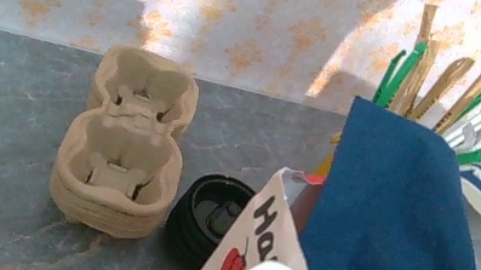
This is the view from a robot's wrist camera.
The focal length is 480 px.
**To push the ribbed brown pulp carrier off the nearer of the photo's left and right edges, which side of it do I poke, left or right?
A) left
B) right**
B) right

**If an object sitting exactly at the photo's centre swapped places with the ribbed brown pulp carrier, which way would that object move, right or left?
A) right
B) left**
B) left

